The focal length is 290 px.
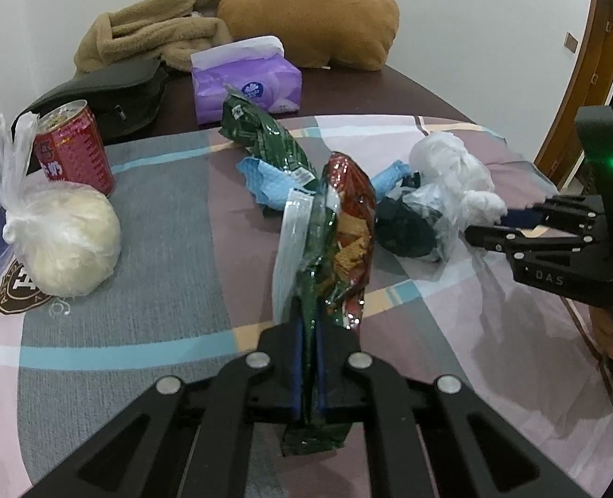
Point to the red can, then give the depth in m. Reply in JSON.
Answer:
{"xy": [72, 150], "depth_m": 0.160}

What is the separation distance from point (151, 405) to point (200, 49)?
0.591m

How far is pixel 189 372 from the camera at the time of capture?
0.449 ft

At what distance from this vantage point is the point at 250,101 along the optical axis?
22.3 centimetres

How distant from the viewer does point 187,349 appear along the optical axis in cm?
14.5

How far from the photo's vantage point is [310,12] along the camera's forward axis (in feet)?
1.310

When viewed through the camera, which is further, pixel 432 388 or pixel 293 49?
pixel 293 49

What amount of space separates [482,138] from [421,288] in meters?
0.323

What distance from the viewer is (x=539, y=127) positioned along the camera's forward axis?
1.126 m

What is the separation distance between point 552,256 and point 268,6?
0.575 meters

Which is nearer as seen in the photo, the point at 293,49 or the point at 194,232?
the point at 194,232

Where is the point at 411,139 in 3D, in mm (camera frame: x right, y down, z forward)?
(131, -135, 320)

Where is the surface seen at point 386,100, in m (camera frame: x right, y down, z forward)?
(0.132, -0.244, 0.414)

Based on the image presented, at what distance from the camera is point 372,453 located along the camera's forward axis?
52mm

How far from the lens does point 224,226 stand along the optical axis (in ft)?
0.676

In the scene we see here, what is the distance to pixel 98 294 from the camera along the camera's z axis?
0.153m

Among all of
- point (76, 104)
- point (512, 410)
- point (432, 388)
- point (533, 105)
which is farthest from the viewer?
point (533, 105)

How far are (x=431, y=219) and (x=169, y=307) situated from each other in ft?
0.573
